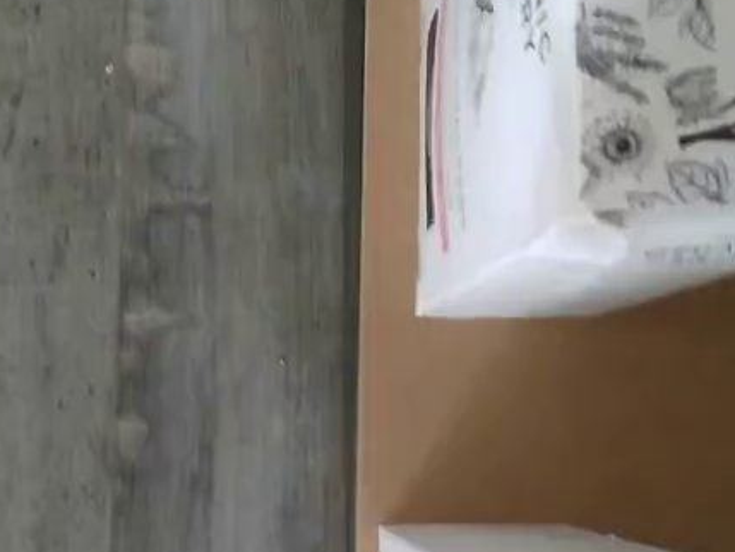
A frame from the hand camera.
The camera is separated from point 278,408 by 42.6 centimetres.
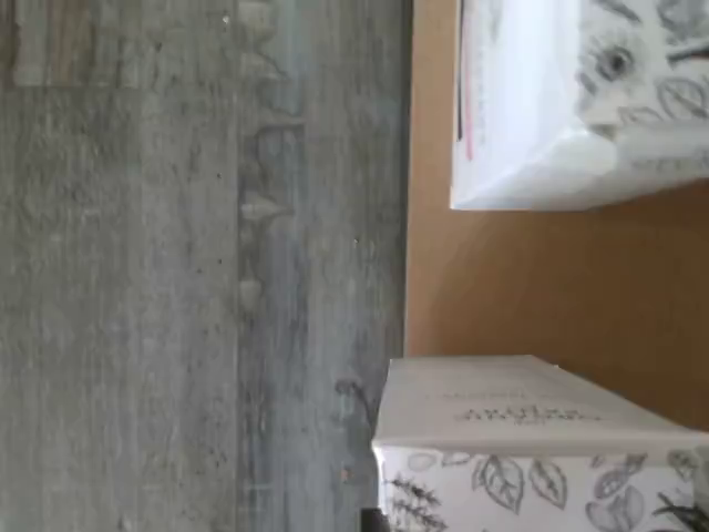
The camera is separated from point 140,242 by 38.3 centimetres.
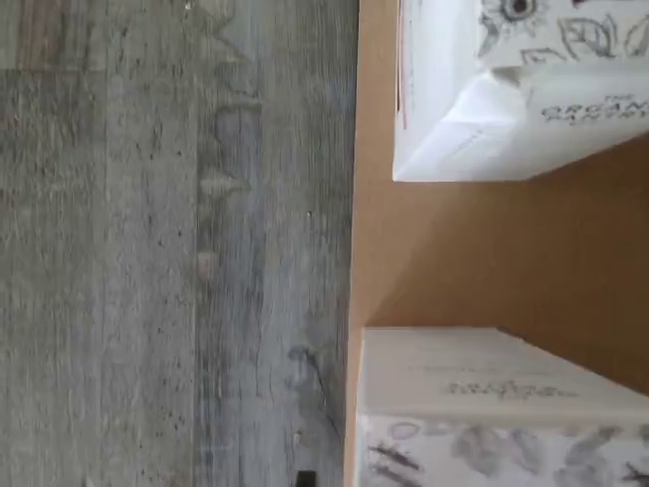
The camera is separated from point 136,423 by 37.1 centimetres.
